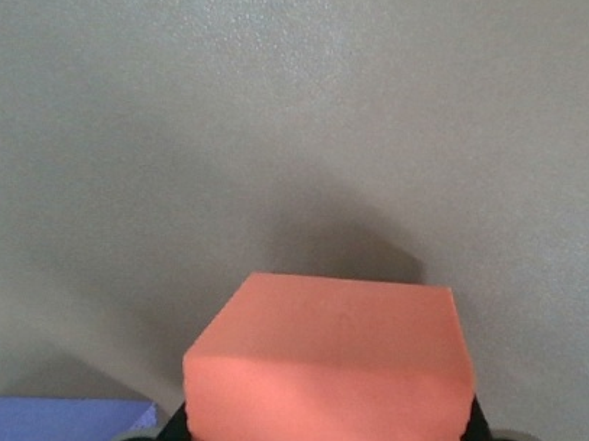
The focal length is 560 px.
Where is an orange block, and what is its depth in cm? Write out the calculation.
Pixel: (329, 386)
Opposite edges: (187, 409), (469, 409)
Size in pixels = 469 - 187 = 282 px
Physical size ~ 6.0 cm
Depth = focal length * physical size / size in pixels = 560 * 6.0 / 282 = 11.9 cm
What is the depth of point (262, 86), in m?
0.180
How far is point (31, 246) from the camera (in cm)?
19.0
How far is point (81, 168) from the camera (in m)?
0.186
